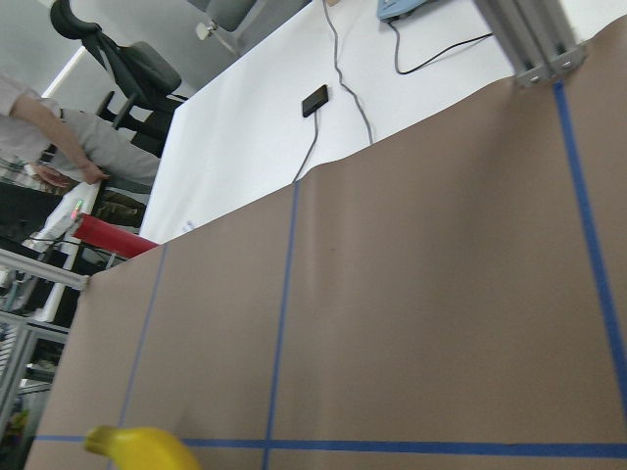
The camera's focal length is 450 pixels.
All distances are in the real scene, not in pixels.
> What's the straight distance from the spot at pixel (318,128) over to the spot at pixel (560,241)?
approximately 63.8 centimeters
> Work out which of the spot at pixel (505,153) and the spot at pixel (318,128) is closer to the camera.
the spot at pixel (505,153)
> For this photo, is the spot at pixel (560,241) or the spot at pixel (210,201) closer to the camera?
the spot at pixel (560,241)
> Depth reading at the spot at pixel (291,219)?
approximately 73.5 centimeters
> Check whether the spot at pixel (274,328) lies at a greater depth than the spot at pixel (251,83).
nope
